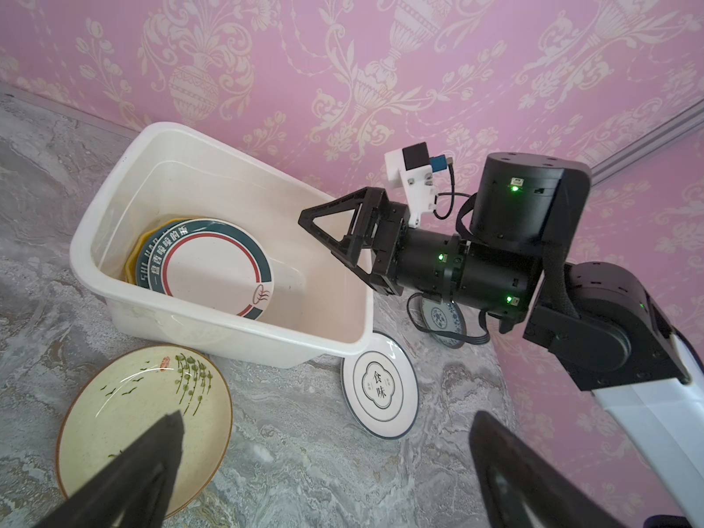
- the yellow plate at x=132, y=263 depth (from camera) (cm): 38
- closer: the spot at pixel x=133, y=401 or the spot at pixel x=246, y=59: spot at pixel x=133, y=401
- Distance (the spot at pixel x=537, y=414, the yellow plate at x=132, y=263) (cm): 94
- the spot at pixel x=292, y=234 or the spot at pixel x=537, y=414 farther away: spot at pixel x=537, y=414
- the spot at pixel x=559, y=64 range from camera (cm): 56
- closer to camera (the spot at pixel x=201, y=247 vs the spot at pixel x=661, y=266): spot at pixel x=201, y=247
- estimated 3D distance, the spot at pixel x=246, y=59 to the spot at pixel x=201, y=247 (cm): 30
